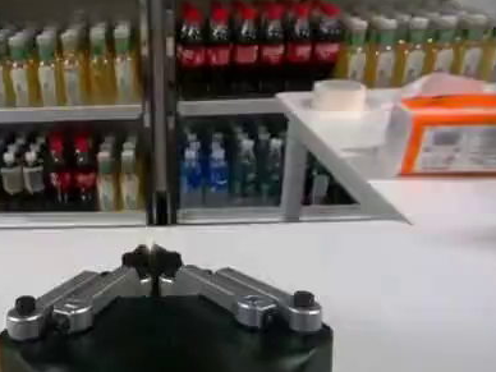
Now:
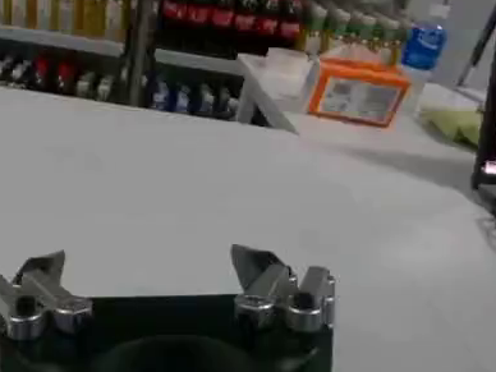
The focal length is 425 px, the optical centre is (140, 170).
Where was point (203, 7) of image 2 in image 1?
[223, 46]
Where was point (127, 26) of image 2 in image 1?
[141, 82]
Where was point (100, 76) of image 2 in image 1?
[122, 139]
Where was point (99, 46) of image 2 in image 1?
[113, 111]
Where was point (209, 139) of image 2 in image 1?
[293, 269]
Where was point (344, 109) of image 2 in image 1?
[452, 163]
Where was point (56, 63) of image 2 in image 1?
[72, 133]
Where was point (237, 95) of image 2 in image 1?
[280, 135]
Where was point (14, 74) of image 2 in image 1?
[28, 158]
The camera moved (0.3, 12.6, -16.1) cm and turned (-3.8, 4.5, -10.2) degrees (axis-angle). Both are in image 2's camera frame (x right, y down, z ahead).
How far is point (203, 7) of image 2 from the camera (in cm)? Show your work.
In image 1: (223, 46)
Lens distortion: small
With the camera's turn undone = (223, 46) rotated by (3.8, -4.5, 10.2) degrees = (213, 31)
Parallax in y = 31 - 7 = 24 px
Pixels from centre = 31 - 170 = -139 px
Depth = (focal length · move down - pixels from centre · move ahead) / parallax = (425 · 12.6 - (-139) · (-16.1)) / 24 = (5355 - 2237.9) / 24 = 3117.1 / 24 = 129.9 cm
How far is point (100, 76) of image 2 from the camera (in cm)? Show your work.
In image 1: (122, 139)
Lens distortion: small
With the camera's turn undone = (122, 139) rotated by (3.8, -4.5, 10.2) degrees = (97, 105)
Parallax in y = 105 - 76 = 29 px
Pixels from centre = 105 - 170 = -65 px
Depth = (focal length · move down - pixels from centre · move ahead) / parallax = (425 · 12.6 - (-65) · (-16.1)) / 29 = (5355 - 1046.5) / 29 = 4308.5 / 29 = 148.6 cm
